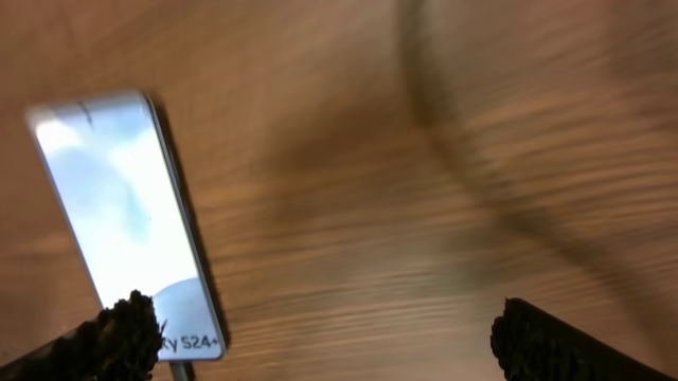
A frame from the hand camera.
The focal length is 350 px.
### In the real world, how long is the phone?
about 0.167 m

